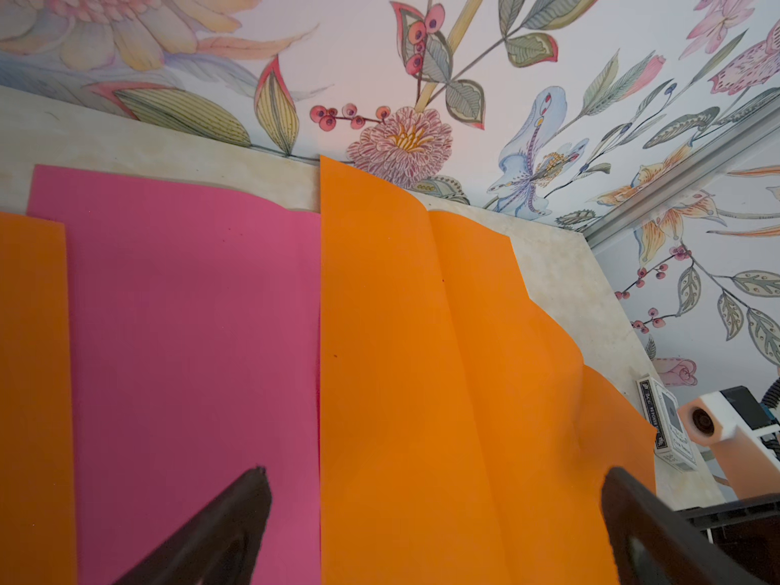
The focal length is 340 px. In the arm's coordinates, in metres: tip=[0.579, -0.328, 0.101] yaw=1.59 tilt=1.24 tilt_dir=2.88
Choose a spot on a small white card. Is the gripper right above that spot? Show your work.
Small white card: pixel (665, 421)
Where the gripper would land: (318, 522)
Offset right in the image ≈ 0.390 m
Offset up in the image ≈ 0.121 m
Image right, in the arm's axes = (cos(yaw), sin(yaw)) = (cos(1.59), sin(1.59)) = (-0.019, 1.000)
Image up, in the arm's axes = (-sin(yaw), cos(yaw)) = (-1.000, -0.019)
Move = offset right × image right + offset up × image up = 0.390 × (-0.019, 1.000) + 0.121 × (-1.000, -0.019) = (-0.128, 0.388) m
New position = tip + move = (0.579, -0.328) + (-0.128, 0.388) = (0.451, 0.060) m
Length of the move = √((-0.128)² + 0.388²) = 0.409 m
Lined up (within 0.02 m)? 0.409 ≥ 0.02, so no
